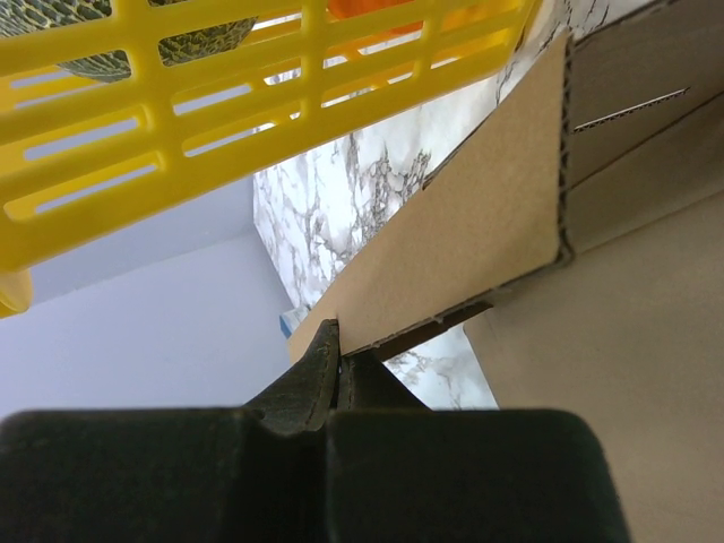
* **depth offset the surface at (663, 303) relative to the surface at (27, 238):** 2.4 inches
* **the surface at (224, 385) z distance from camera:** 30.0 inches
* **greater camera distance (the surface at (523, 491), the surface at (704, 249)):** the surface at (704, 249)
* **the surface at (631, 155) z-depth:** 6.9 inches
* **the surface at (317, 137) depth (from camera):** 6.5 inches
* **spatial distance the surface at (523, 491) to the surface at (704, 249):** 7.1 inches
* **3D distance between the surface at (663, 303) and the surface at (317, 137):** 6.3 inches
